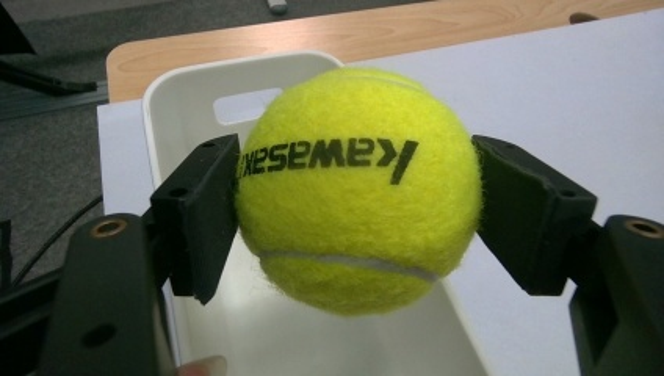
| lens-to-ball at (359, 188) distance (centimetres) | 7.3 |
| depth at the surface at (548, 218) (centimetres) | 7.5 |
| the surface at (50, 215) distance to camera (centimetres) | 91.1 |
